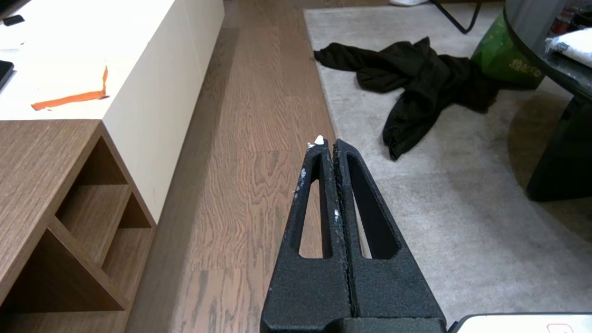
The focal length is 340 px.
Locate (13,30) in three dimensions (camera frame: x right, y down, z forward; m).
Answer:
(-0.557, -0.269, 0.690)

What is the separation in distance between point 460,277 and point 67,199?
78.8 centimetres

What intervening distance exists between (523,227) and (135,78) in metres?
0.94

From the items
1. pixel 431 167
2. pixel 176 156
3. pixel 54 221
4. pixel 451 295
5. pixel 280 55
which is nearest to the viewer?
pixel 54 221

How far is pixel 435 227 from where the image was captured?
851mm

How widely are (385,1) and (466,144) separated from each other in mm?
1194

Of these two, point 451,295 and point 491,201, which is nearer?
point 451,295

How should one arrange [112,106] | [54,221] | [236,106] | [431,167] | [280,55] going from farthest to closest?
[280,55] → [236,106] → [431,167] → [112,106] → [54,221]

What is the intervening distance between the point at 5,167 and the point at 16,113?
12.2 centimetres

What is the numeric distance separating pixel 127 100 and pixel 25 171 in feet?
0.69

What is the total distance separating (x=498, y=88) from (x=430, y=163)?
51.5 centimetres

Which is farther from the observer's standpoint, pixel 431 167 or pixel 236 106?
pixel 236 106

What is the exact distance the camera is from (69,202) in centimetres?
57.2

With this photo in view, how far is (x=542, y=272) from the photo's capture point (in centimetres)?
75.9

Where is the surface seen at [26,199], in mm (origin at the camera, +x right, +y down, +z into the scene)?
(-322, 39, 415)

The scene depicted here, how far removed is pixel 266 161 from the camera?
3.366ft

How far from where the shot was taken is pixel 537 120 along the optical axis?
1.14 m

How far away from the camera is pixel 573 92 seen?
570 mm

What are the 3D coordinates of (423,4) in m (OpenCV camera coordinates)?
(0.694, -0.883, 1.873)

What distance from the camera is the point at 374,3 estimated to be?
6.211 ft

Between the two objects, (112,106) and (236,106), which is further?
(236,106)

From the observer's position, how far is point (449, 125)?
112.8 cm

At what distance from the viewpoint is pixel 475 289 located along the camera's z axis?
2.410 feet
